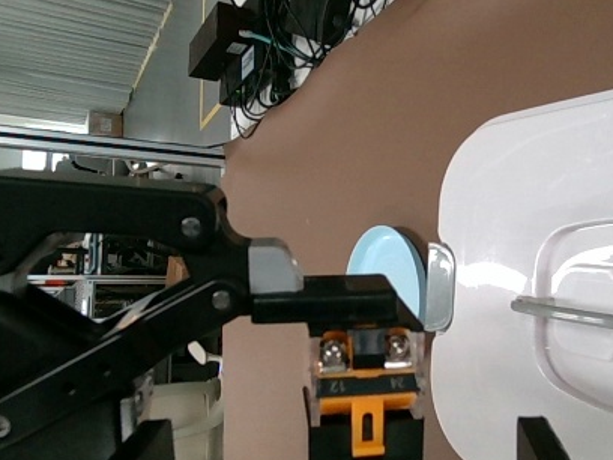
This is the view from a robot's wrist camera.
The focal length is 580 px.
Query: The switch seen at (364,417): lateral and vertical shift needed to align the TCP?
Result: Right by 0.6 cm / up by 0.7 cm
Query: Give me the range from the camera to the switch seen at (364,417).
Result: 15.5 cm
